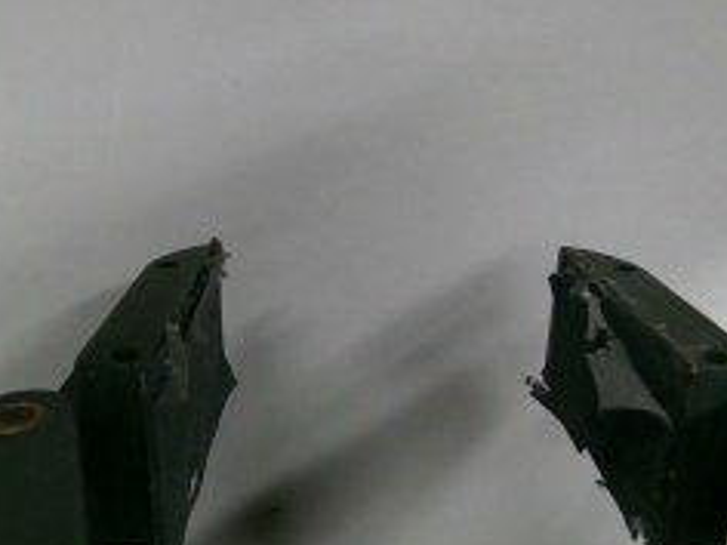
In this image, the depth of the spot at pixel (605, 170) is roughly 6 in.
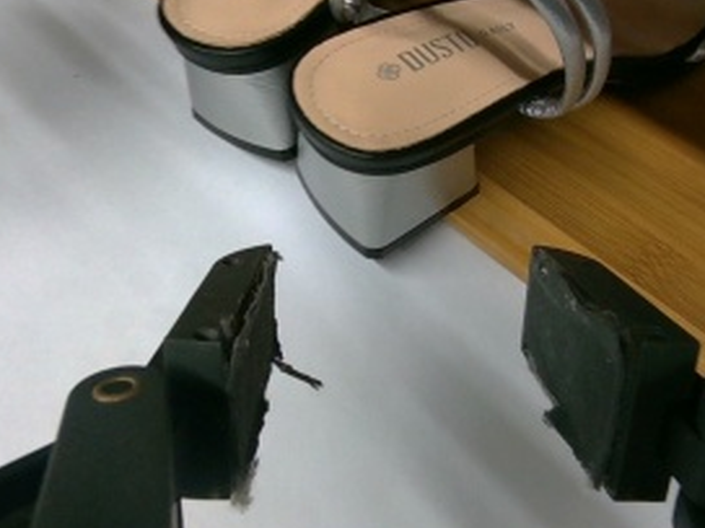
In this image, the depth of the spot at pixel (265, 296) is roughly 3 in.
